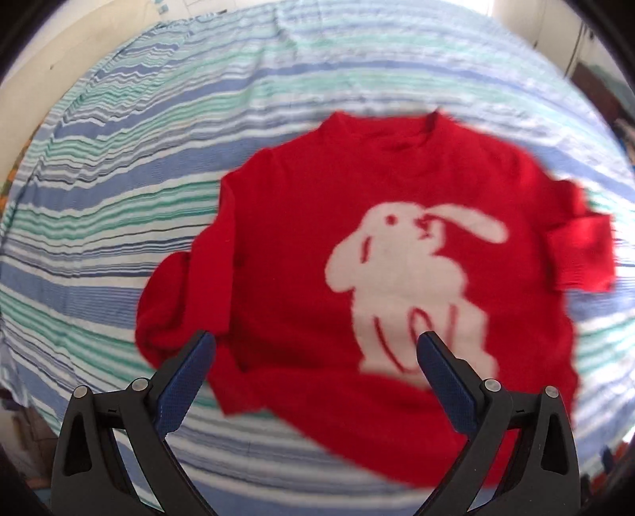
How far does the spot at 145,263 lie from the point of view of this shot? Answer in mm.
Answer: 232 millimeters
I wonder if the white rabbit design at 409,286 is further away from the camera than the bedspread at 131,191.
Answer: no
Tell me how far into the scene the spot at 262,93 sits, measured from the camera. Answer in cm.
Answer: 30.5 centimeters
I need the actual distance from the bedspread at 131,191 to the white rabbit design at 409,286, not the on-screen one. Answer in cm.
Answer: 38.4 centimeters
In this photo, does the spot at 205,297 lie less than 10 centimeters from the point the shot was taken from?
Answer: no
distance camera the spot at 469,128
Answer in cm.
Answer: 22.7 centimeters
